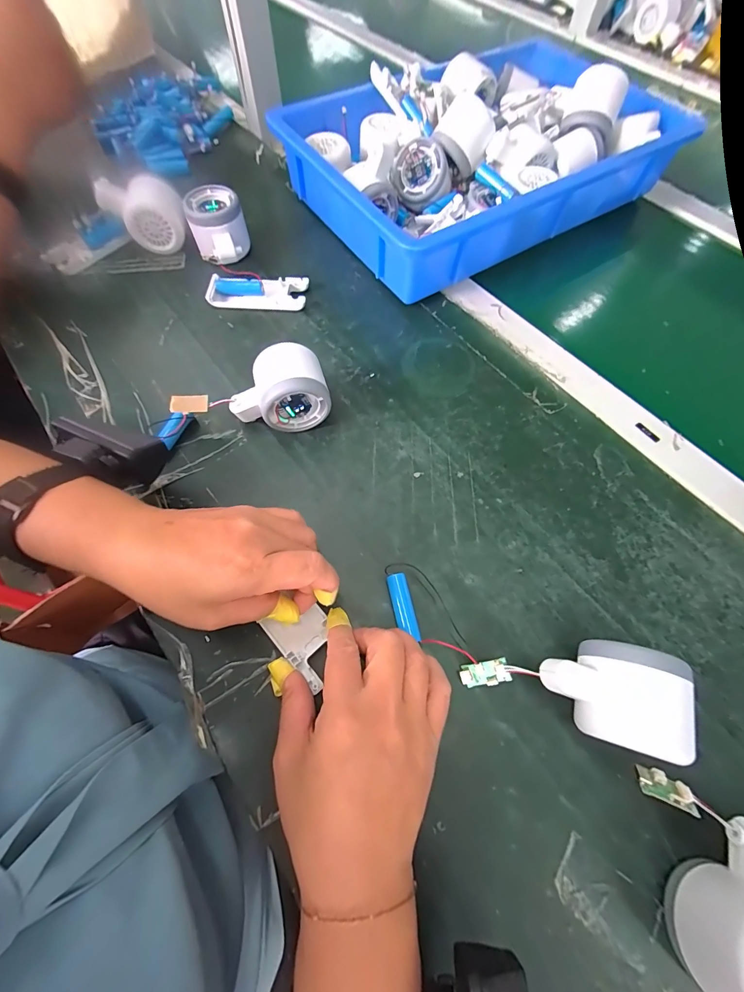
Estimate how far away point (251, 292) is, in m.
0.402
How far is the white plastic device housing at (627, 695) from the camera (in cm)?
23.4
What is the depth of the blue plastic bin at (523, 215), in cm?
44.8
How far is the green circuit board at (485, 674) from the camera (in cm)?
25.4
